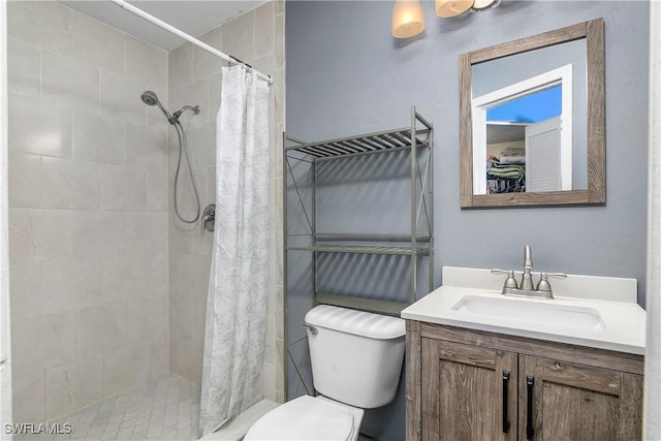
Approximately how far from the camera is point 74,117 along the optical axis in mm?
1874

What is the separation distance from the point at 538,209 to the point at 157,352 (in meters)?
2.46

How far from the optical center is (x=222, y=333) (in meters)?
1.54

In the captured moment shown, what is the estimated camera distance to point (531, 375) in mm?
889

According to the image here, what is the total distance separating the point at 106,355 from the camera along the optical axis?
78.7 inches

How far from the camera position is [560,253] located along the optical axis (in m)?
1.22

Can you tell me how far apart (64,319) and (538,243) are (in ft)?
7.87

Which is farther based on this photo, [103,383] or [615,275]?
[103,383]

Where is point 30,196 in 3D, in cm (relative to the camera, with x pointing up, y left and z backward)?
(12, 156, -169)

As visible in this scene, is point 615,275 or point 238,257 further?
point 238,257

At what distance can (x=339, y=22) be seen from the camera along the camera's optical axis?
170cm

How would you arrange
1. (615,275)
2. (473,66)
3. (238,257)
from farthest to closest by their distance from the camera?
(238,257), (473,66), (615,275)

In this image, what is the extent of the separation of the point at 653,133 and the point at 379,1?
4.51ft

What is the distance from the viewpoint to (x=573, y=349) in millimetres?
842

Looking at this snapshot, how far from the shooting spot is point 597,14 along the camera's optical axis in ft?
3.79

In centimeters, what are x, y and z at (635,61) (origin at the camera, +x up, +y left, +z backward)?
(54, -103, -110)

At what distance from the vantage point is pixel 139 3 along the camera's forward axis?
1.87 m

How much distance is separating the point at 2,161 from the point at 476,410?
4.19 feet

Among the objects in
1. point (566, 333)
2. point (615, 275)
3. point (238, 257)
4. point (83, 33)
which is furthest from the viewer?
point (83, 33)

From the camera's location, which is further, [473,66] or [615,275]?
[473,66]

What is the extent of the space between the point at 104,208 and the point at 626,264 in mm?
2576

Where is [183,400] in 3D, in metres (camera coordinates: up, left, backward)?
(-1.11, 0.91, -2.01)

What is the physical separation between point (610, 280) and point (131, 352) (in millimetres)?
2567
